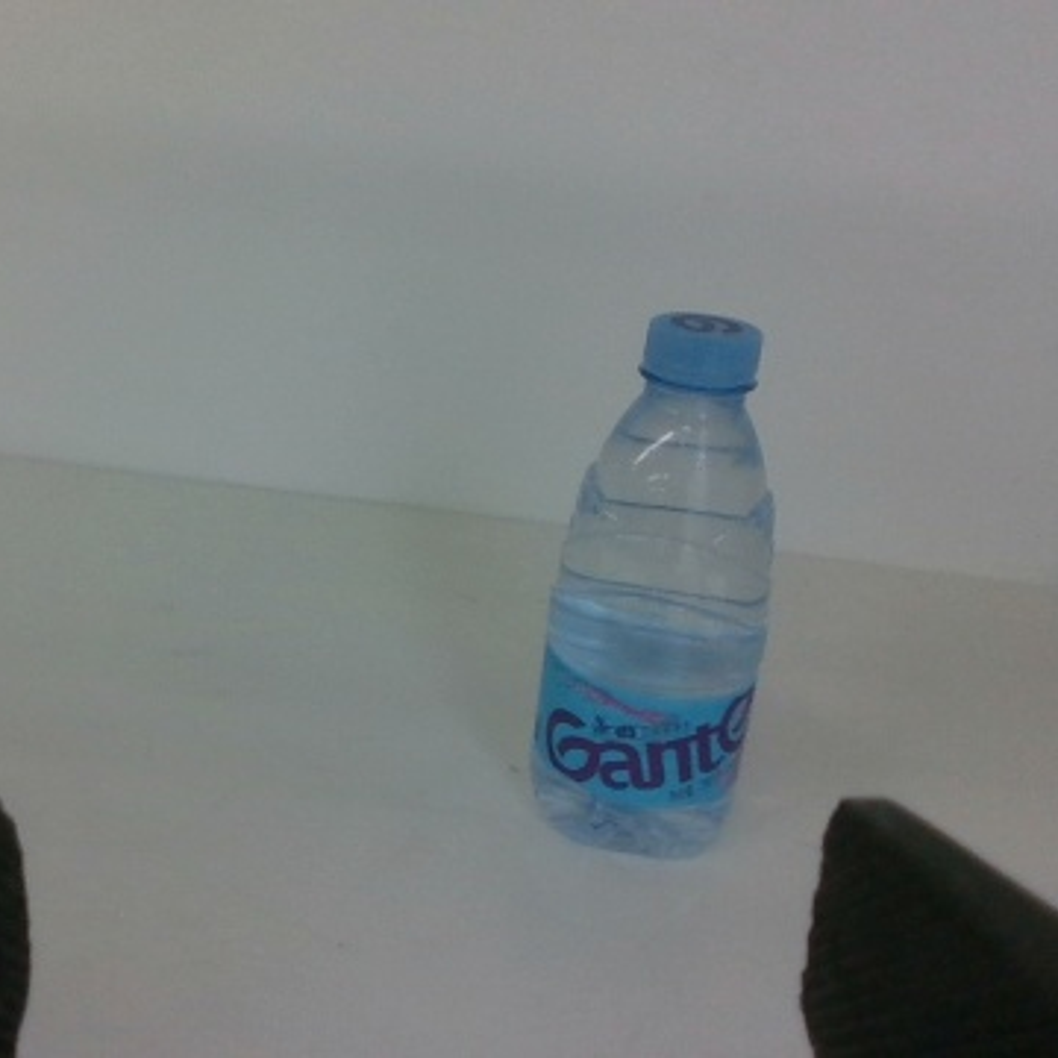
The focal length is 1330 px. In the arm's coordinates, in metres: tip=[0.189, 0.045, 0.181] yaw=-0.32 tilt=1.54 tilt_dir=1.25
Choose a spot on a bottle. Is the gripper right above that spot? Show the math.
Bottle: pixel (662, 583)
Where the gripper would land: below the picture
Gap right in the picture ≈ 0.083 m
Gap up in the picture ≈ 0.247 m
Picture right, in the arm's axes = (cos(yaw), sin(yaw)) = (cos(-0.32), sin(-0.32)) = (0.949, -0.315)
Picture up, in the arm's axes = (-sin(yaw), cos(yaw)) = (0.315, 0.949)
Move = gap right × picture right + gap up × picture up = 0.083 × (0.949, -0.315) + 0.247 × (0.315, 0.949) = (0.157, 0.208) m
New position = tip + move = (0.189, 0.045) + (0.157, 0.208) = (0.346, 0.253) m
Distance to move = √(0.157² + 0.208²) = 0.261 m
Lined up (within 0.02 m)? 0.261 ≥ 0.02, so no
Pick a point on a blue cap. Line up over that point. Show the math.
Blue cap: pixel (700, 348)
Where the gripper would land: below the picture
Gap right in the picture ≈ 0.082 m
Gap up in the picture ≈ 0.245 m
Picture right, in the arm's axes = (cos(yaw), sin(yaw)) = (cos(-0.32), sin(-0.32)) = (0.949, -0.315)
Picture up, in the arm's axes = (-sin(yaw), cos(yaw)) = (0.315, 0.949)
Move = gap right × picture right + gap up × picture up = 0.082 × (0.949, -0.315) + 0.245 × (0.315, 0.949) = (0.155, 0.207) m
New position = tip + move = (0.189, 0.045) + (0.155, 0.207) = (0.344, 0.252) m
Distance to move = √(0.155² + 0.207²) = 0.259 m
Lined up already (within 0.02 m)? 0.259 ≥ 0.02, so no
